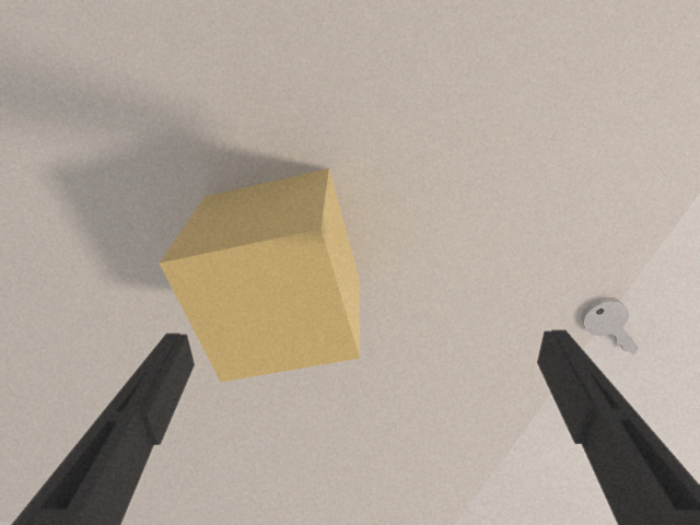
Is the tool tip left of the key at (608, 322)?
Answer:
Yes
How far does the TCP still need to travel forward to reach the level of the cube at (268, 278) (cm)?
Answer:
About 4.6 centimetres
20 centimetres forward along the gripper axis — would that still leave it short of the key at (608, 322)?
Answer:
No
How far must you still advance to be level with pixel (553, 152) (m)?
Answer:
About 0.106 metres
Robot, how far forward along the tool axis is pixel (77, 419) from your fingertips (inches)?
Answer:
About 4.2 inches
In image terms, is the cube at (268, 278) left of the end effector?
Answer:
Yes
